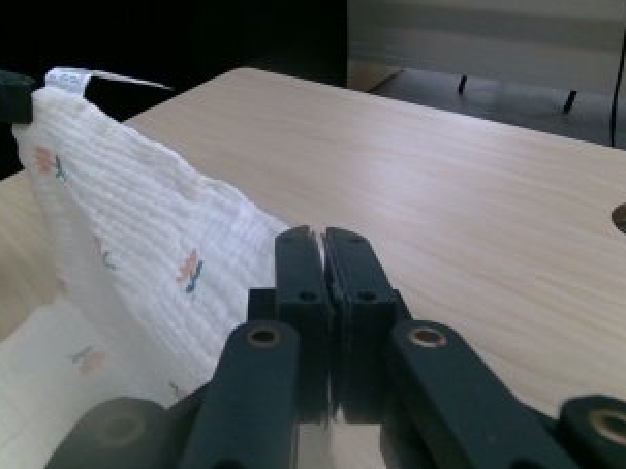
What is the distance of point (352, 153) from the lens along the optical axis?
1.427 feet

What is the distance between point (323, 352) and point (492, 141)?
393 mm

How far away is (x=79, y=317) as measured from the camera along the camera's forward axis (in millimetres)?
306

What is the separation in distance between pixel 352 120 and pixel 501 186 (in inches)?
7.17

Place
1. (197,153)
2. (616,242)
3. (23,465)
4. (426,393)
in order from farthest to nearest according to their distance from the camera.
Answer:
(197,153) > (616,242) > (23,465) > (426,393)

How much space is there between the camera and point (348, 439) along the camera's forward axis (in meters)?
0.224

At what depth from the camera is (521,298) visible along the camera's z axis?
28.0 cm

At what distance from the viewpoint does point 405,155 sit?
16.56 inches

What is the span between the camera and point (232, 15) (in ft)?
3.454

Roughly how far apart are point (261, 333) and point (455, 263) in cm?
26.0

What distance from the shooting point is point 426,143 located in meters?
0.433

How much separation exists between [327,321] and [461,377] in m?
0.024

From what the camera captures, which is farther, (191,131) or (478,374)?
(191,131)

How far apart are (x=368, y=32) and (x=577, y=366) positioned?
5.252 ft

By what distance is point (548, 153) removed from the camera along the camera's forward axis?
394mm

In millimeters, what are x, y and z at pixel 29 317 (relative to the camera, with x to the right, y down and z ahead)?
(-209, 61, 314)

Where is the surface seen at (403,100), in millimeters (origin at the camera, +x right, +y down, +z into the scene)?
(377, -564, 1920)

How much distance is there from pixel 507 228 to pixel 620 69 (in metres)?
1.175

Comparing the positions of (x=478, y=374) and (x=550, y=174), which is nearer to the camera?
(x=478, y=374)

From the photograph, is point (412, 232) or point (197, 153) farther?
point (197, 153)

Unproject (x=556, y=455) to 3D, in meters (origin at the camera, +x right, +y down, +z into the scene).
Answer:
(0.026, 0.023, 0.049)

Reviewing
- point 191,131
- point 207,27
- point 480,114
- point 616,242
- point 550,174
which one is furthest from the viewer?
point 480,114

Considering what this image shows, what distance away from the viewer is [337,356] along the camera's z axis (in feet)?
0.270
